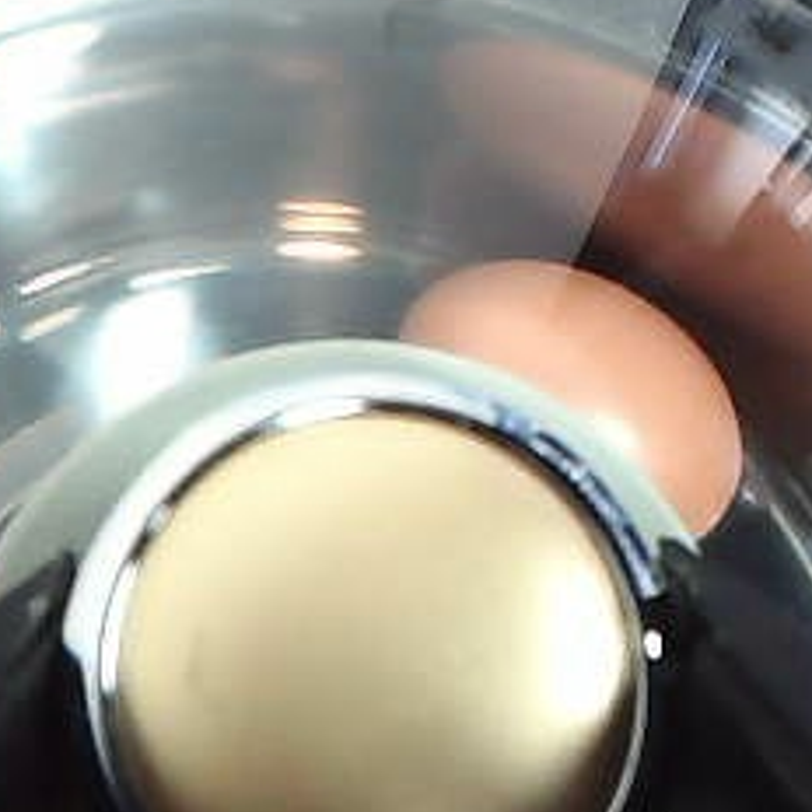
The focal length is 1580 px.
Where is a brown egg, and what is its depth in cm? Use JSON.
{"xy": [603, 369], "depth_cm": 24.6}
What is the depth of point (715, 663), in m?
0.115
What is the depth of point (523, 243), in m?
0.248
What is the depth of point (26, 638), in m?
0.118
